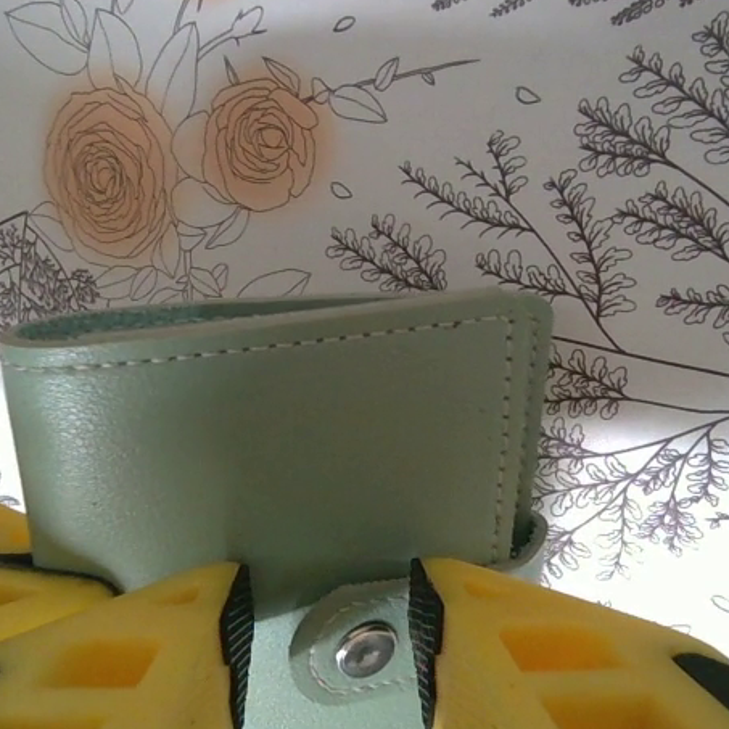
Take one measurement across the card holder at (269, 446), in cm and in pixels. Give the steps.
Actual size ≈ 7.6 cm
Opposite edges: (20, 468), (537, 444)
Size in the image = √((537 − 20)² + (468 − 444)²) = 518 px
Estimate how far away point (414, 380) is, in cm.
8.5
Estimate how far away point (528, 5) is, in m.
0.10
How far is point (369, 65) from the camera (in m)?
0.12
